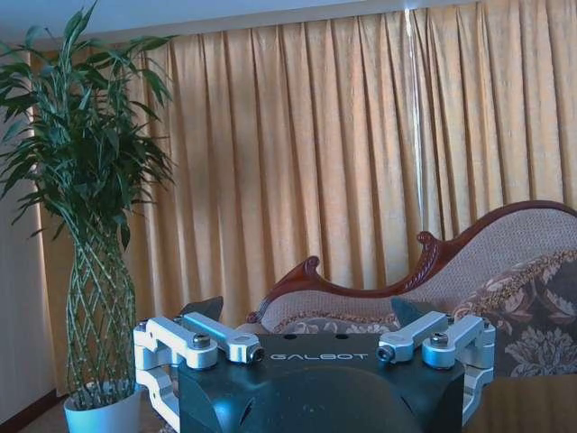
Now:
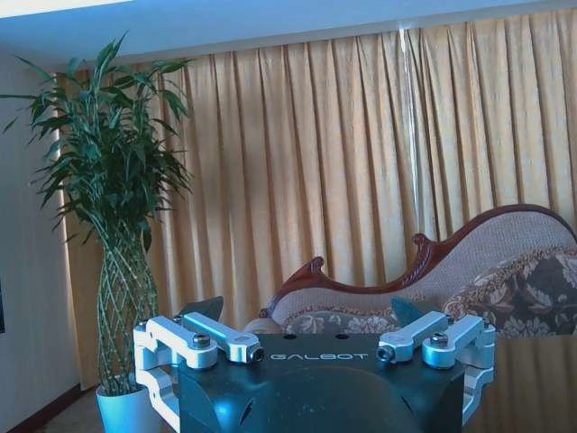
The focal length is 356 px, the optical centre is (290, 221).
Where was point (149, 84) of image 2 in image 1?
[127, 62]
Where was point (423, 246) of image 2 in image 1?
[429, 246]
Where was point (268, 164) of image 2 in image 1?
[260, 155]
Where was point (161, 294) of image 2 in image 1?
[141, 296]
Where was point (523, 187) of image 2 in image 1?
[535, 182]
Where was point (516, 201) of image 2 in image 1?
[527, 197]
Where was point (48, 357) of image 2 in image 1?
[18, 362]
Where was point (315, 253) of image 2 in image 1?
[310, 252]
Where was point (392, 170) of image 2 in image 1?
[395, 162]
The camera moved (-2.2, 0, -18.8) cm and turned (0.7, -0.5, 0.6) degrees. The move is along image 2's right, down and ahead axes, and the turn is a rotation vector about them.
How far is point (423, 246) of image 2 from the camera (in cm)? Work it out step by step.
In image 1: (429, 246)
Lens distortion: small
Corrected for the turn = (429, 246) rotated by (-0.7, 0.5, -0.6) degrees = (433, 249)
Shift in x = 433 - 423 = 10 px
Pixels from centre = 433 - 290 = 143 px
Depth = (focal length · move right - pixels from centre · move ahead) / shift = (356 · (-2.2) - 143 · (-18.8)) / 10 = (-783.2 - (-2688.4)) / 10 = 1905.2 / 10 = 190.5 cm
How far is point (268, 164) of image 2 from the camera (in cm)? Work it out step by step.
In image 1: (260, 155)
Lens distortion: small
Corrected for the turn = (260, 155) rotated by (-0.7, 0.5, -0.6) degrees = (263, 160)
Shift in x = 263 - 268 = -5 px, too small to triangulate
Estimated depth ≈ 251.0 cm
